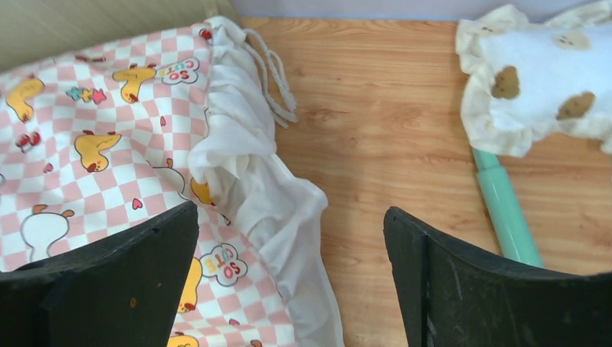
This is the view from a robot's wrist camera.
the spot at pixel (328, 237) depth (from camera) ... 40.3cm
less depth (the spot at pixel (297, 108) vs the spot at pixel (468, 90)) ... The spot at pixel (468, 90)
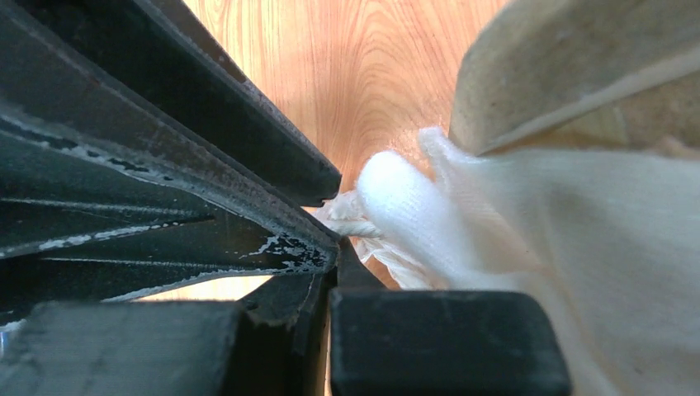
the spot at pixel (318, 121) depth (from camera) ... 18.2cm
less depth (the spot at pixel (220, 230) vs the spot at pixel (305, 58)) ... The spot at pixel (220, 230)
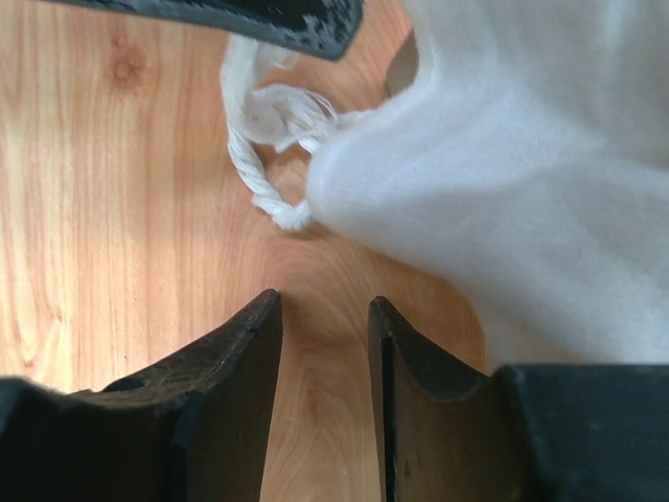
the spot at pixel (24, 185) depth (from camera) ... 14.3cm
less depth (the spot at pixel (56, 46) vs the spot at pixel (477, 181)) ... The spot at pixel (477, 181)
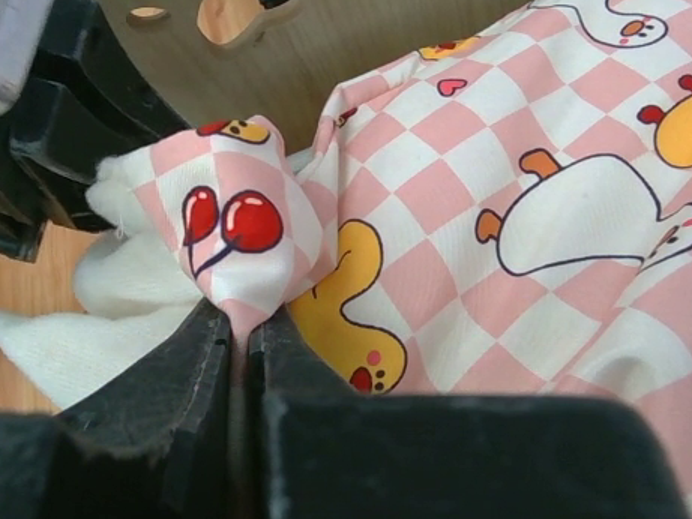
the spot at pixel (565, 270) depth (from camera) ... 15.2cm
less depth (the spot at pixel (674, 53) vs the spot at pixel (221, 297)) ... The spot at pixel (221, 297)
